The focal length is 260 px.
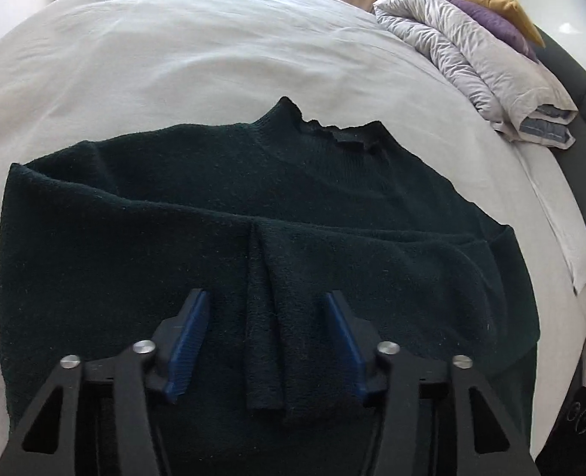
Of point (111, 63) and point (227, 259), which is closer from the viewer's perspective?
point (227, 259)

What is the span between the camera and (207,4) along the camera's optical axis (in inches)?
13.27

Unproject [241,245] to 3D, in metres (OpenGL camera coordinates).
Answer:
(-0.026, -0.004, -0.134)

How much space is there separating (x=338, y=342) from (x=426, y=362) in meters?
0.04

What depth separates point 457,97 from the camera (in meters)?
0.60

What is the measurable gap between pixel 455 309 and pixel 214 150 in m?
0.19

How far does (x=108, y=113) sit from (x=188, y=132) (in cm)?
7.8

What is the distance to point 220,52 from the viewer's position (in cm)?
24.3

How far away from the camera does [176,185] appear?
5.52 inches

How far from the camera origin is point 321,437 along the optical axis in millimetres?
101

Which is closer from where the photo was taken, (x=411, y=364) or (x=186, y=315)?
(x=411, y=364)

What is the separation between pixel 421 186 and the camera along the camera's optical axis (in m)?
0.23

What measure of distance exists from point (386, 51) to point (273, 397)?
0.71 m

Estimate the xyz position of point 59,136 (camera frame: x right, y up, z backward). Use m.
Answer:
(-0.171, 0.075, -0.129)

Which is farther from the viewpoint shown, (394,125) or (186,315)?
(394,125)

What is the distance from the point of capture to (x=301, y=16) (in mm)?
443

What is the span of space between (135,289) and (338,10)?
1.05 meters

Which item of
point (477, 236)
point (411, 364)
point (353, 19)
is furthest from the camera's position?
point (353, 19)

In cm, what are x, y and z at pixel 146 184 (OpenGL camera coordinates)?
(-8.3, 3.0, -13.3)

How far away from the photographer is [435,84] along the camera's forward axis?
1.775 feet

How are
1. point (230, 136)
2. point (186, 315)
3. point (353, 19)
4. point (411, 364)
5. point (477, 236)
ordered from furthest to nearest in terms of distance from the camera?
point (353, 19)
point (477, 236)
point (230, 136)
point (186, 315)
point (411, 364)

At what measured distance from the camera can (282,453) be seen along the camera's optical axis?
0.298ft
